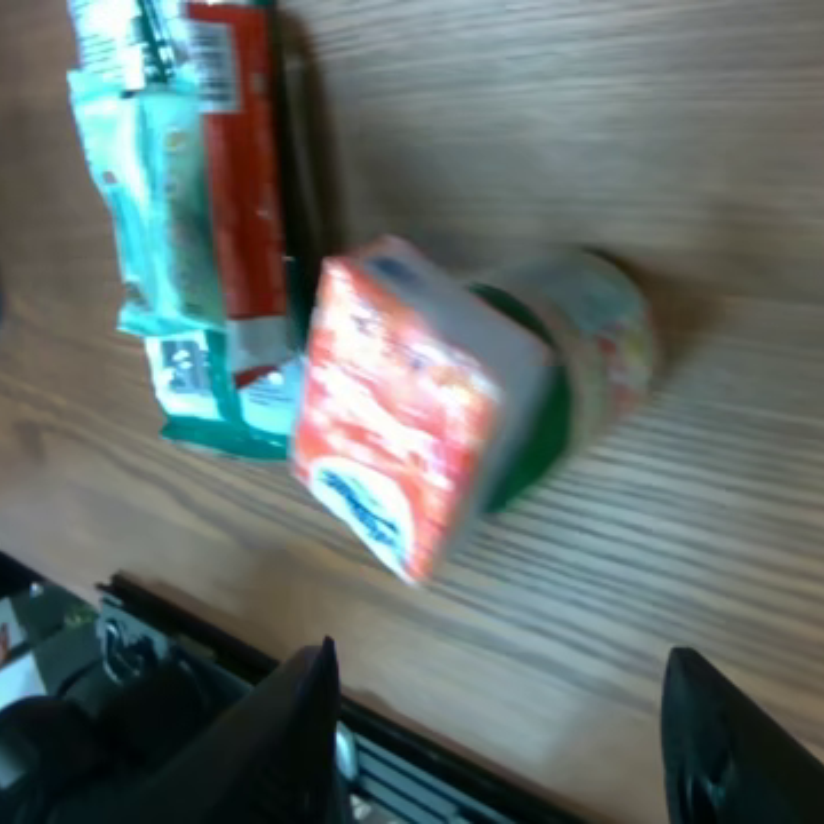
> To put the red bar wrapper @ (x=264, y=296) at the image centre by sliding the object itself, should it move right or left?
right
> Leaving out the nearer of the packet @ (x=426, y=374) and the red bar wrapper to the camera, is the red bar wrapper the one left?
yes
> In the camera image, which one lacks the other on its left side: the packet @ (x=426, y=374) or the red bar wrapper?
the red bar wrapper
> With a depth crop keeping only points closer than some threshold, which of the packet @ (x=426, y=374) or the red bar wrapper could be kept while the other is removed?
the packet
